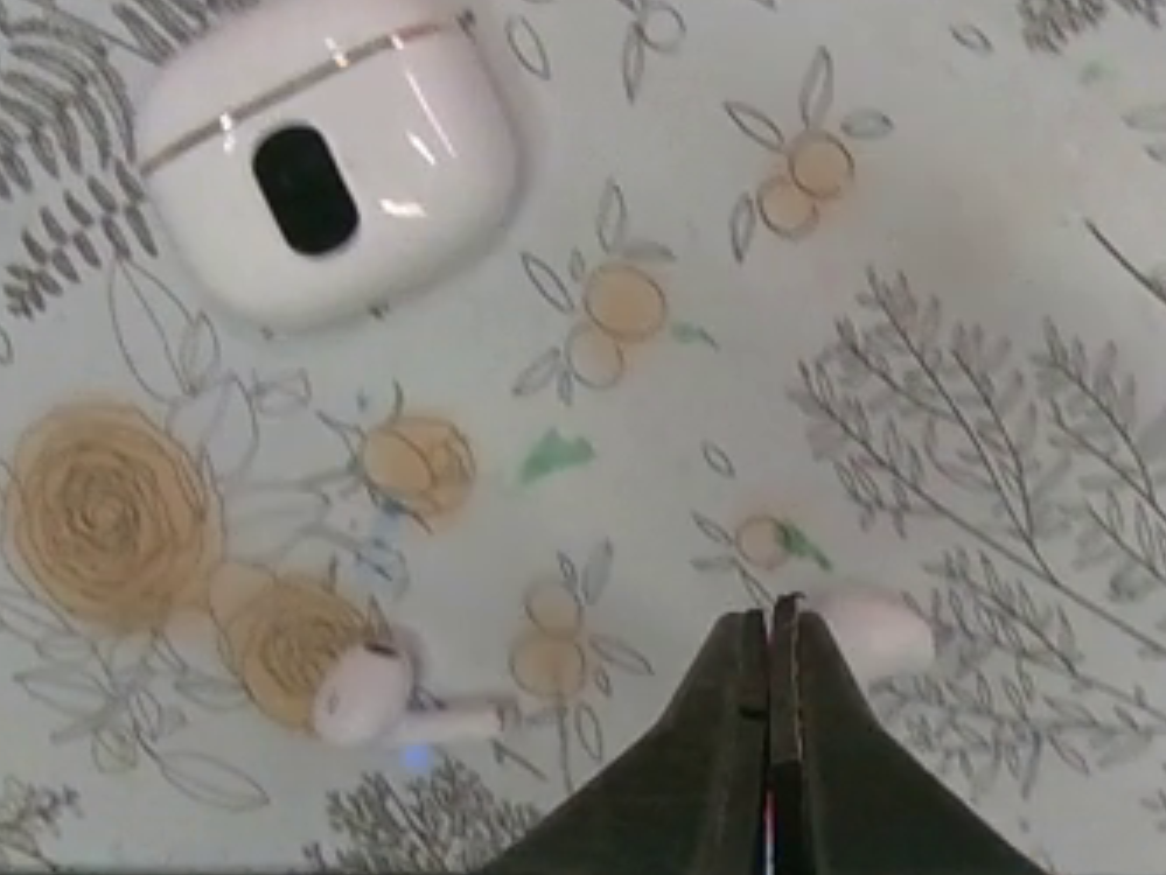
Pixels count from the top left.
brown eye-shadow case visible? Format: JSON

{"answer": false}

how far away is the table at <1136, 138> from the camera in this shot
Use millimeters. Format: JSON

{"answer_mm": 199}

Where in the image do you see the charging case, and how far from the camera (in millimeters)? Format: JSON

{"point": [327, 138], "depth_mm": 191}

